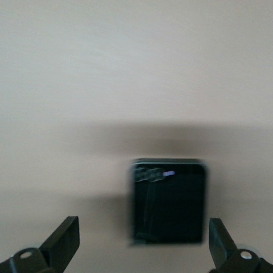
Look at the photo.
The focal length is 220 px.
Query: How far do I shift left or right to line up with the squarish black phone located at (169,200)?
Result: 2.0 cm to the right.
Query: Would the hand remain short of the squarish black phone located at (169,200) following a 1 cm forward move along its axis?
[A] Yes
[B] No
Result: A
